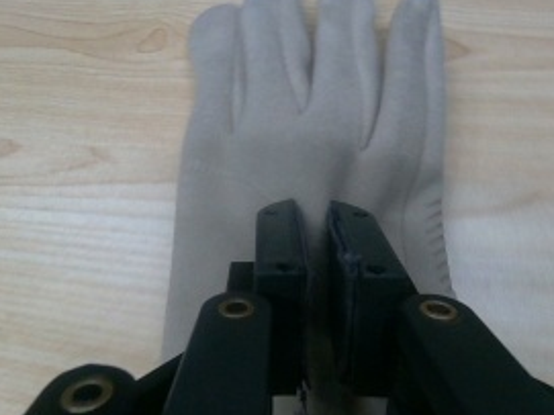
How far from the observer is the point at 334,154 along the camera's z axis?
13.9 centimetres

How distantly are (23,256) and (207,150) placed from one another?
7.0 cm

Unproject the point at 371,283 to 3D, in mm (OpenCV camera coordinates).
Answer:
(16, 13, 77)

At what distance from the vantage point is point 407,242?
0.394ft

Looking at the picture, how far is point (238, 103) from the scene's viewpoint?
16.5 cm

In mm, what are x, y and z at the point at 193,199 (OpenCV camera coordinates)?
(-26, -2, 137)

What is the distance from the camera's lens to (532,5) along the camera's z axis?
0.593ft

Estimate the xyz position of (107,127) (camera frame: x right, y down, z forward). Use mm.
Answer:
(-64, -30, 166)

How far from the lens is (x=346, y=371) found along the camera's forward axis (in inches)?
3.18

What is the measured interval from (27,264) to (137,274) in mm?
38

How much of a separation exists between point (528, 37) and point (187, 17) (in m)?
0.14

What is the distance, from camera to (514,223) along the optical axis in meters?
0.14

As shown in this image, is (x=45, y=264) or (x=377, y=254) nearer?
(x=377, y=254)

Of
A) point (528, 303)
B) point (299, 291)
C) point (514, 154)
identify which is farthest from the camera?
point (514, 154)

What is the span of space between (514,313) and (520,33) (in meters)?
0.11

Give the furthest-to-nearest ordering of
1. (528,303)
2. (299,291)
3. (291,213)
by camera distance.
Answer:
(528,303) → (291,213) → (299,291)

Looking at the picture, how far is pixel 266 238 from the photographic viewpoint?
9.0cm

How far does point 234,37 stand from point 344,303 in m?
0.13

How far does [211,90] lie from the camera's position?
166 millimetres

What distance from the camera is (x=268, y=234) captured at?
0.09 metres

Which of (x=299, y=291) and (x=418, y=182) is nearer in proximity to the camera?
(x=299, y=291)

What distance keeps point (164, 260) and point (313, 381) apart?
62mm
